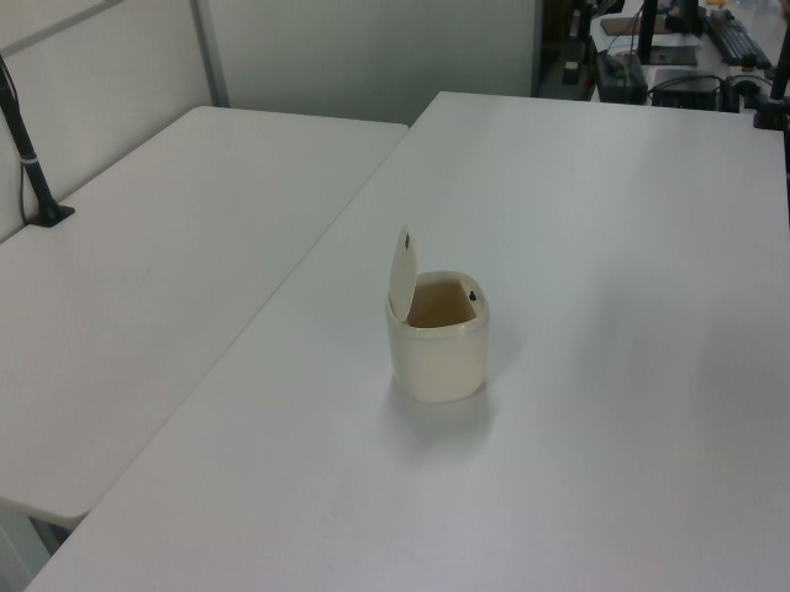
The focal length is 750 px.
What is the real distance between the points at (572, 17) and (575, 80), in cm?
10.5
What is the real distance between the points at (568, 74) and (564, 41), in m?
0.079
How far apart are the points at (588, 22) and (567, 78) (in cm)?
8.4
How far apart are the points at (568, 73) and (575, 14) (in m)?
0.094
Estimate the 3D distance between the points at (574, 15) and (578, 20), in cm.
0.8
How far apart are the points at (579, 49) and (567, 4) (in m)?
0.075
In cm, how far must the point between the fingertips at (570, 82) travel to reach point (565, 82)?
1.0
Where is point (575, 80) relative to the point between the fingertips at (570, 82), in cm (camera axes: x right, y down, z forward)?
0.5, 0.1, -1.0
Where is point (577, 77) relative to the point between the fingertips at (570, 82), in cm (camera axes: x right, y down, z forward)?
0.5, -0.3, -1.4
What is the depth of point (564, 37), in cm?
98.4
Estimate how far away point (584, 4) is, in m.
0.975
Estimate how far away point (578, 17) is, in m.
0.984
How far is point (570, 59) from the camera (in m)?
1.031
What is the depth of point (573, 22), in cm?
98.4
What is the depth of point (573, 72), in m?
1.056
